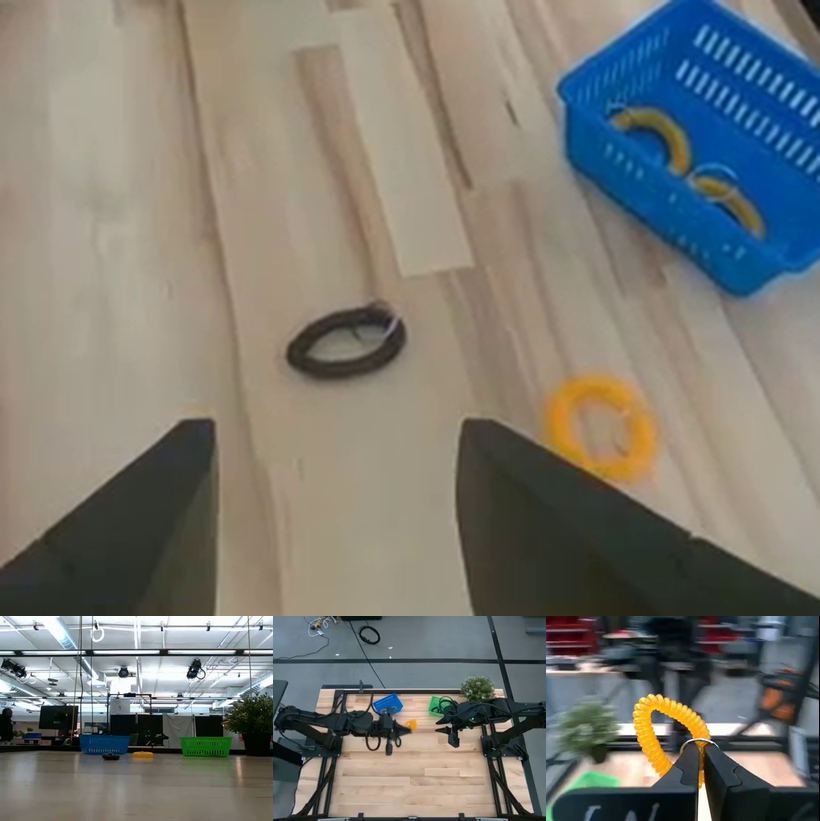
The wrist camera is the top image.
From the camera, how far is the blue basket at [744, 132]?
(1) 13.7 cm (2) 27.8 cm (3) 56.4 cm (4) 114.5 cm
3
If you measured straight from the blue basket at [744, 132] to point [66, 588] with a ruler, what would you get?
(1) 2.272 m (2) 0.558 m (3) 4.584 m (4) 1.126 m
2
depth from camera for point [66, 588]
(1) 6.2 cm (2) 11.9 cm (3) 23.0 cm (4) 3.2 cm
1
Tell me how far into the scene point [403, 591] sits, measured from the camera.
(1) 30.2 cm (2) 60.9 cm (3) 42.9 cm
3
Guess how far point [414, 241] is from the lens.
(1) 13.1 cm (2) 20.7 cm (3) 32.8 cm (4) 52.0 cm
4
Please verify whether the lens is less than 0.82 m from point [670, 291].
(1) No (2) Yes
2
